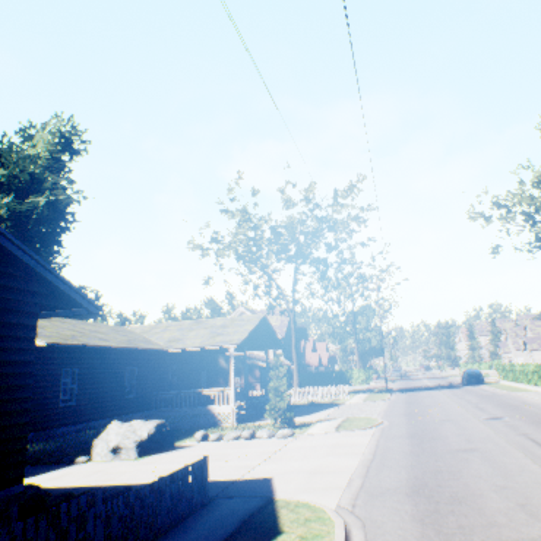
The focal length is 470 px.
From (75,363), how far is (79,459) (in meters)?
5.43

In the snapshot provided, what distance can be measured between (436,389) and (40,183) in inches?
1602

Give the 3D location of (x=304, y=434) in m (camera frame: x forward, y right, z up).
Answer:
(20.70, 1.62, -7.08)

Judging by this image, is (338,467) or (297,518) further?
(338,467)

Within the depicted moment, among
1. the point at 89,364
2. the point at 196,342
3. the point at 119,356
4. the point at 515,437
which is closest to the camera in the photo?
the point at 515,437

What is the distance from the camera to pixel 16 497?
31.6ft

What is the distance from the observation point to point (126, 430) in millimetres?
19577

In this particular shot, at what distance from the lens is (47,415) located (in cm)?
2117

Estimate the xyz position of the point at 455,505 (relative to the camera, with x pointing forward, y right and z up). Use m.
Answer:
(9.11, 3.68, -4.60)

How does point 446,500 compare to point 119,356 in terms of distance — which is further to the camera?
point 119,356

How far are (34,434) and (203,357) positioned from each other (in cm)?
1721

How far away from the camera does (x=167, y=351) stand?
31.5 metres

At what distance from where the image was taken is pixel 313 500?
1047 centimetres

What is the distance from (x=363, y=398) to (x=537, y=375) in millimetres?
14511

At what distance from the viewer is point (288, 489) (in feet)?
38.0

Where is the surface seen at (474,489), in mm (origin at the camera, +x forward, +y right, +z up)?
(10061, 4501, -4769)

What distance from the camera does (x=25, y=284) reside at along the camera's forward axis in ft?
33.3

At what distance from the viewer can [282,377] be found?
24.4 meters

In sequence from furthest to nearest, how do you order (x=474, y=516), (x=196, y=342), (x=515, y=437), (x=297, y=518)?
(x=196, y=342)
(x=515, y=437)
(x=297, y=518)
(x=474, y=516)

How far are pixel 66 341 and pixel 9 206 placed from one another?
2317 cm

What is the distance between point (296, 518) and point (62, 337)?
52.5 ft

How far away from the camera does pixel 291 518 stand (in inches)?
361

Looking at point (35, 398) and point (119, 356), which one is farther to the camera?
point (119, 356)
